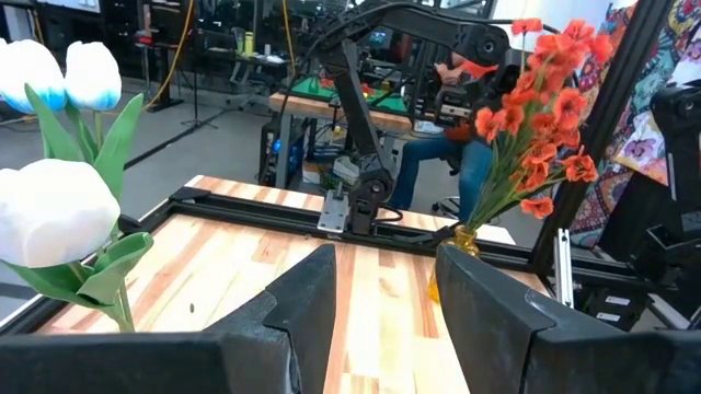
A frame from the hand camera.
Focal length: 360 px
**Question:** Which vertical rule-of-thirds line is the yellow vase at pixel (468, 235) nearer to: left or right?
**Answer:** right

**Question:** Coming at the red-orange artificial flower at pixel (539, 207) from the side opposite the gripper: is that from the right or left in the image?
**Answer:** right

**Question:** If I tell the robot to shift its gripper leftward in the camera frame, will that help it reach the yellow vase?
**Answer:** no

**Question:** If someone looks at this photo as it is, which side, right or left, should they search for the red-orange artificial flower at pixel (539, 207)?
**Answer:** right

